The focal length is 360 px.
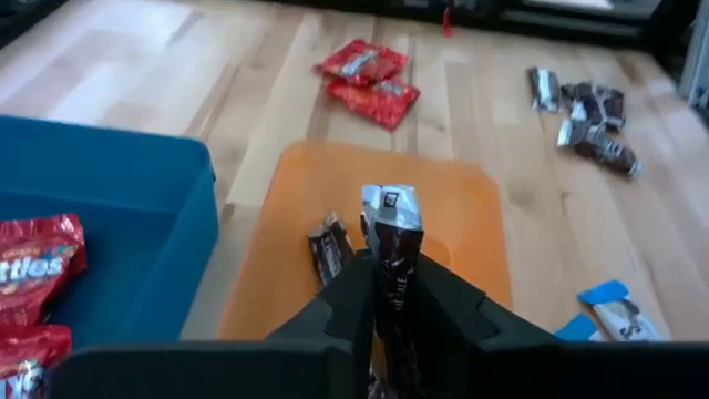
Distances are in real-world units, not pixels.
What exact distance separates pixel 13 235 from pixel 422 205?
10.05 inches

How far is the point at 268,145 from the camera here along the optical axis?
30.4cm

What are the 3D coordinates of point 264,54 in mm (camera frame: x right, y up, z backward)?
(-101, 160, -387)

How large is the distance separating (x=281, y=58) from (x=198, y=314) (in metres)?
0.281

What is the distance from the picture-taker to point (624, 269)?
0.257 m

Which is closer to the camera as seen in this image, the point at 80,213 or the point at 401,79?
the point at 80,213

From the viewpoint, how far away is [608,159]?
318 mm

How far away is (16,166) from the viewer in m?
0.233

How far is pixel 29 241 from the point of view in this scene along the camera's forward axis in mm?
215

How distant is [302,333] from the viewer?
6.0cm

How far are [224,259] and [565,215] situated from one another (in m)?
0.259

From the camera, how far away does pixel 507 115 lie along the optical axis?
35.7 centimetres

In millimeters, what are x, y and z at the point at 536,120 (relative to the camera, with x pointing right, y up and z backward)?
(179, 83, -357)

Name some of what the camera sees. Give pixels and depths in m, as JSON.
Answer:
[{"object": "dark brown-silver candy", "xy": [390, 226], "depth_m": 0.085}]

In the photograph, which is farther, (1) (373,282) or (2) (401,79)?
(2) (401,79)

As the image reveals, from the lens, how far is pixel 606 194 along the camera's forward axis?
0.990 ft

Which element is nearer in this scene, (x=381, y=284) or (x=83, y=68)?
(x=381, y=284)

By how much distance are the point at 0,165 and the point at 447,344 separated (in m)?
0.305
